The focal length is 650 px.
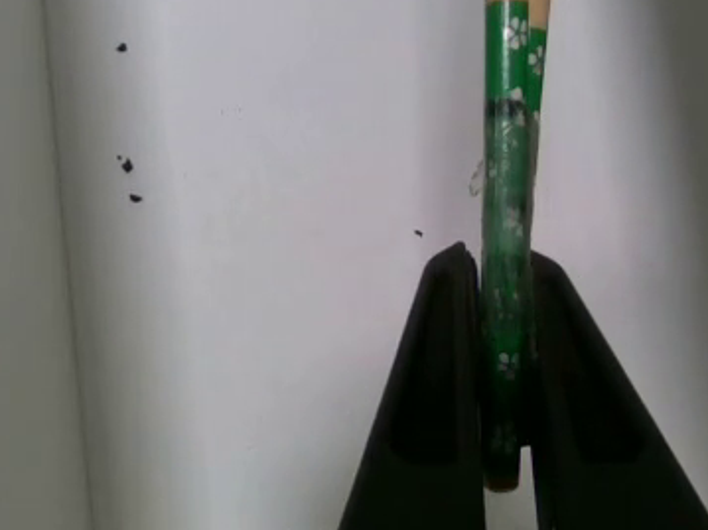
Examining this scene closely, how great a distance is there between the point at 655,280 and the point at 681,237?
0.80 inches

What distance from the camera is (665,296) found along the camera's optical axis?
22.4 centimetres

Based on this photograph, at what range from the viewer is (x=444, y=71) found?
0.23 metres

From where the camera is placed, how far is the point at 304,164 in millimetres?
224

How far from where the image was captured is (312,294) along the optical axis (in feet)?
0.71

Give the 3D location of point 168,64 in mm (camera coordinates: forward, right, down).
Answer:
(228, -61, -67)

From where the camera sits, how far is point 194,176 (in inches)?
8.76

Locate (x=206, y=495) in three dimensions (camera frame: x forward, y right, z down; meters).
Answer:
(0.209, -0.046, 0.074)

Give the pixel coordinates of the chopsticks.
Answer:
(509,50)

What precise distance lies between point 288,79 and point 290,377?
0.335 ft

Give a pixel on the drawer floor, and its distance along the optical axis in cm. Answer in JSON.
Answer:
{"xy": [215, 227], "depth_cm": 22.0}

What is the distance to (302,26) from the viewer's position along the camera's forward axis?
0.23 m

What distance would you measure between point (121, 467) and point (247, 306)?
6.3cm

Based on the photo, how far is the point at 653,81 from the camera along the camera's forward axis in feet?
0.77

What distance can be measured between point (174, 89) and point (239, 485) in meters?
0.13

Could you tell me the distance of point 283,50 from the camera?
0.753 ft
